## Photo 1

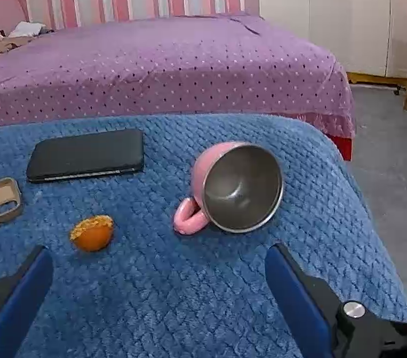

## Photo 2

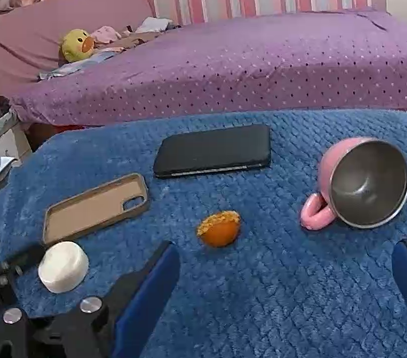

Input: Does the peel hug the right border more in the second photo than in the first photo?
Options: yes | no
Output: yes
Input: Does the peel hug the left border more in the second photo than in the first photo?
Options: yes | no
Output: no
